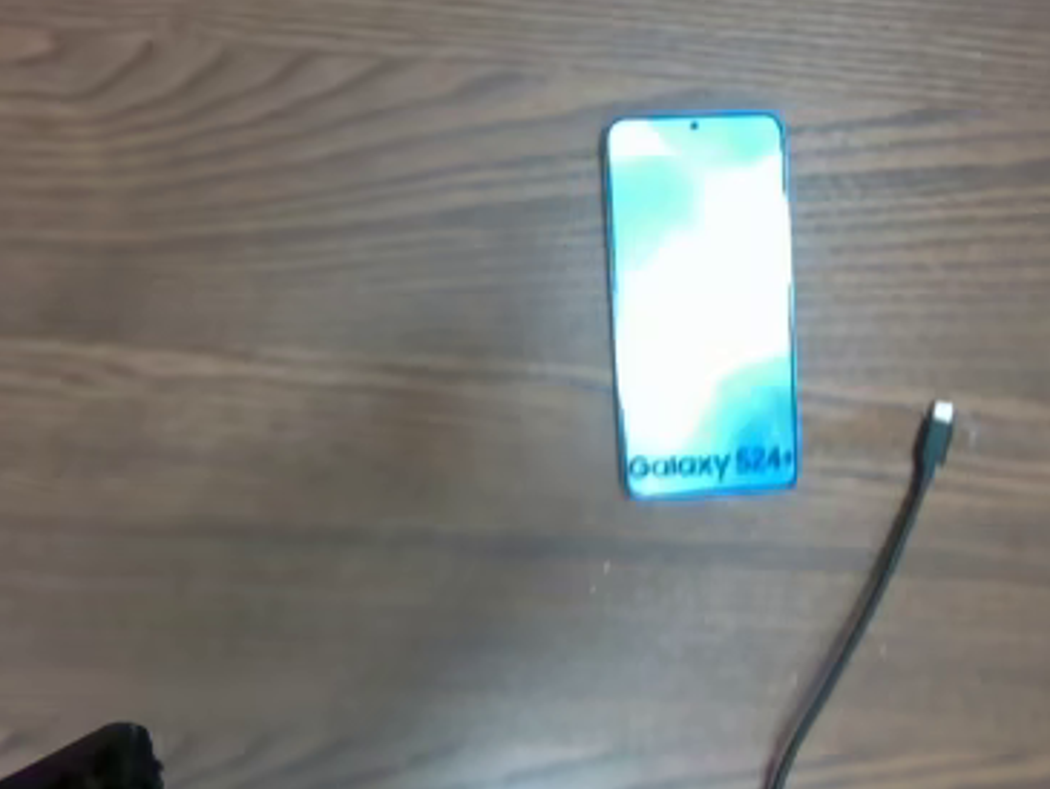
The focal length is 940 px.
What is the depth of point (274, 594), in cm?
39.1
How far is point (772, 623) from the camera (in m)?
0.410
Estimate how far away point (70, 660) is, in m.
0.386
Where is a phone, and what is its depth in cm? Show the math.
Pixel: (697, 300)
Opposite edges: (692, 116), (713, 493)
Apparent span = √((713 − 692)² + (493 − 116)²) = 378 px
Actual span ≈ 15.5 cm
Distance = focal length × actual span / apparent span = 940 × 15.5 / 378 = 38.5 cm
